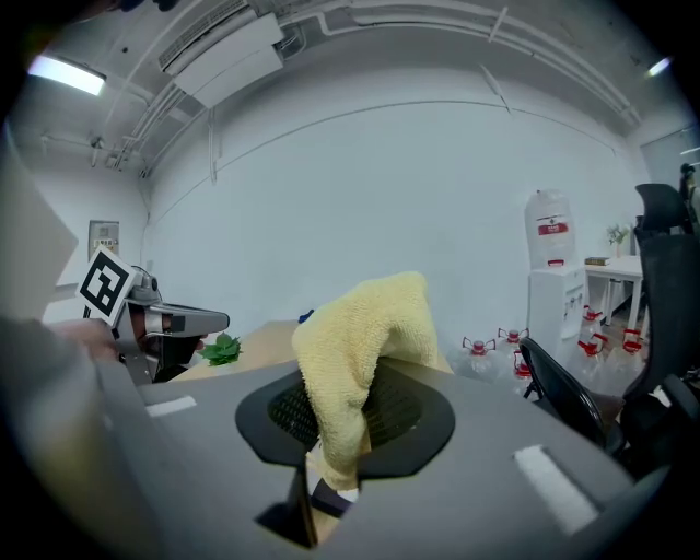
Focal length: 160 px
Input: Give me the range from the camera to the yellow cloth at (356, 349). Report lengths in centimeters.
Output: Approximately 7.3 cm
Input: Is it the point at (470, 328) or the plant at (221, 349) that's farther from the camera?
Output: The point at (470, 328)
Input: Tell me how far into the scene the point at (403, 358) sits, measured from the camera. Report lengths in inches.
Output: Approximately 3.5 in
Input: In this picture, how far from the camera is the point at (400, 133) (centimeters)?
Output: Approximately 85.1 cm
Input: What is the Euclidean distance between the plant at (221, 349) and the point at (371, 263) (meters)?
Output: Approximately 0.824 m
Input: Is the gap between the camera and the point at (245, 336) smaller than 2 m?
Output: Yes
